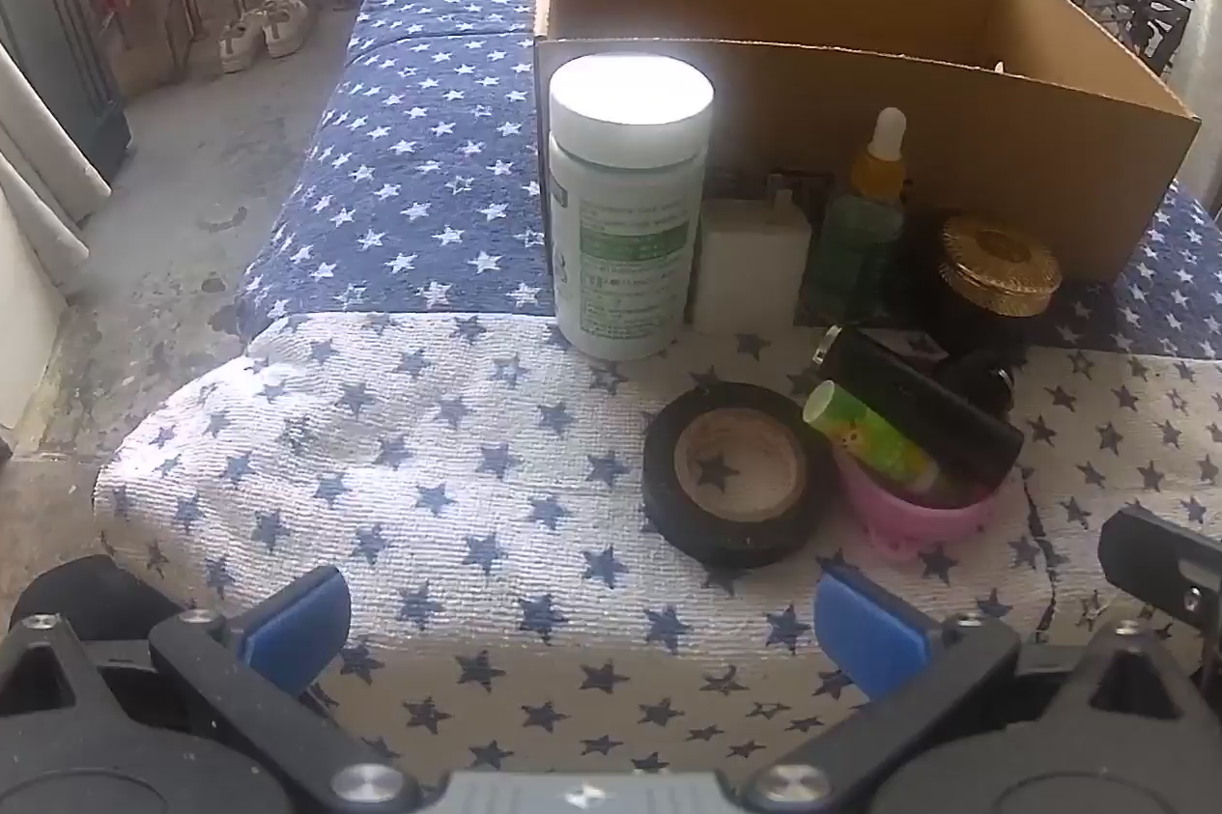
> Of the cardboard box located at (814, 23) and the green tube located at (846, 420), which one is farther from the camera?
the cardboard box
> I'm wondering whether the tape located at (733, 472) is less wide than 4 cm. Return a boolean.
false
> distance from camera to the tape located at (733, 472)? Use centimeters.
24.7 cm
